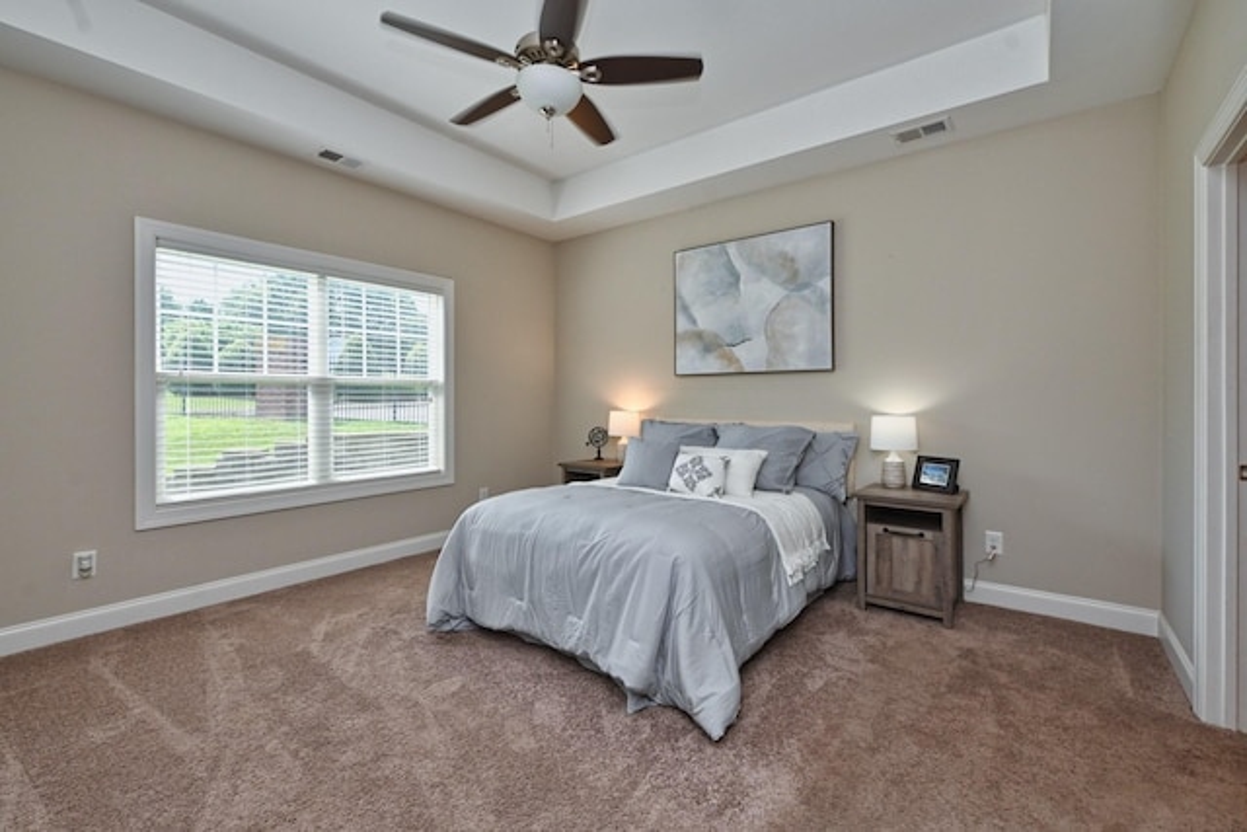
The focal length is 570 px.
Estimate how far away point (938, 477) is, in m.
3.324
